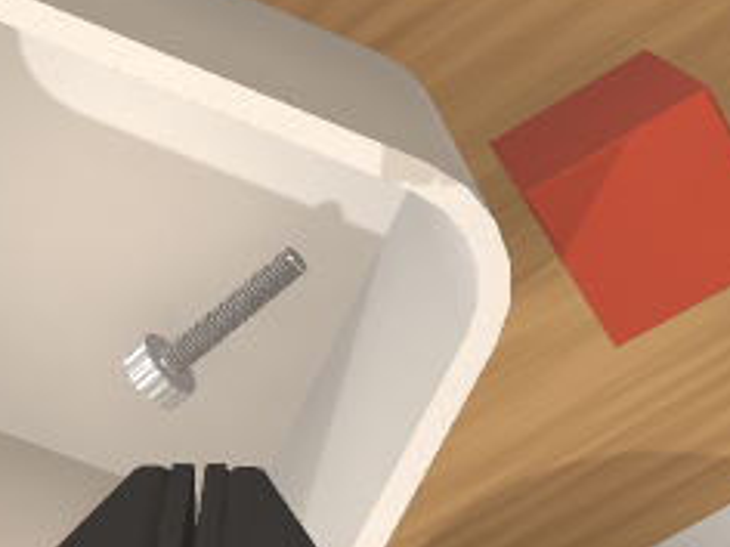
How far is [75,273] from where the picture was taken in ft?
0.672

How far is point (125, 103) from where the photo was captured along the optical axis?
0.632ft

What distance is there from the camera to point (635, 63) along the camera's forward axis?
19.4cm

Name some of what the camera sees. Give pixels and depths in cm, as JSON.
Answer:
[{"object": "block", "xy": [644, 193], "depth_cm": 17.5}, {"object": "bolt", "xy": [171, 360], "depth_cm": 20.2}]

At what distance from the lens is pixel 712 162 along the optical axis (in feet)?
0.569

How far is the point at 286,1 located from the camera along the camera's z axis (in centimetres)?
19.1

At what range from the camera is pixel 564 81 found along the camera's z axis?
200 mm

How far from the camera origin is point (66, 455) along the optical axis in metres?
0.220
